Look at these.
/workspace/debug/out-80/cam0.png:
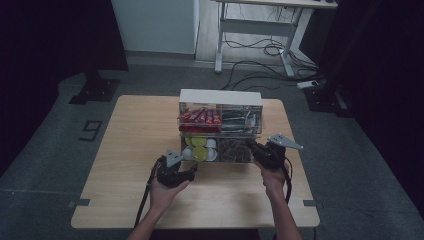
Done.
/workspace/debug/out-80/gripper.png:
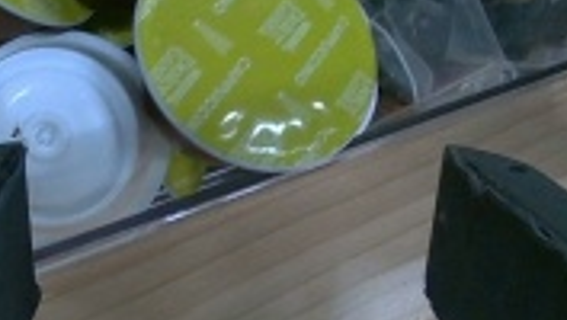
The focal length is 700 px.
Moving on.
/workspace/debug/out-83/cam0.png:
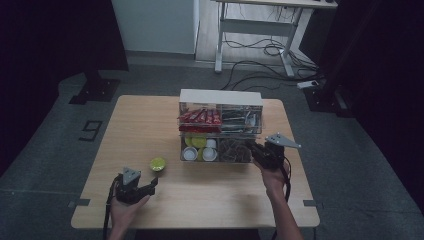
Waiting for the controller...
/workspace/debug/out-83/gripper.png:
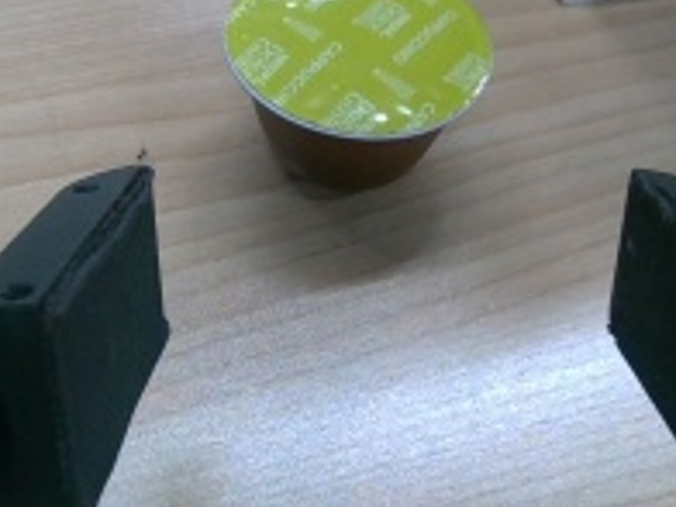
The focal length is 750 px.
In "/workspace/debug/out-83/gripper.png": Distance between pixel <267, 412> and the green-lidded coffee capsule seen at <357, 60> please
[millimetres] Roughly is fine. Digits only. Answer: 68
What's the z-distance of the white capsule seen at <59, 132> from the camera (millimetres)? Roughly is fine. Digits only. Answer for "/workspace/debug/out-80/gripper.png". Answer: 135
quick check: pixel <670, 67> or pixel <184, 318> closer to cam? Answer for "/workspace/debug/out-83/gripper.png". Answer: pixel <184, 318>
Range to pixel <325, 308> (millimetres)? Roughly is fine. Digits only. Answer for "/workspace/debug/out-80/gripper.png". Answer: 212
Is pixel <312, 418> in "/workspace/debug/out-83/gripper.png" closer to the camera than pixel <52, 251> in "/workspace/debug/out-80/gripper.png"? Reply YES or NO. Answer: NO
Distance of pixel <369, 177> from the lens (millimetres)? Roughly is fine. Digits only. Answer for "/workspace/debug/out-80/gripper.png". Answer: 252
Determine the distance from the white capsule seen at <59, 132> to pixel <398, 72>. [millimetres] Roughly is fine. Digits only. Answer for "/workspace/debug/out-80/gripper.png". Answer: 105
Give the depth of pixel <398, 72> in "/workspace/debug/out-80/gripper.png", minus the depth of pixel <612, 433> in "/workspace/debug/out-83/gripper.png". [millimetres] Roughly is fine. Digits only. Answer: 61
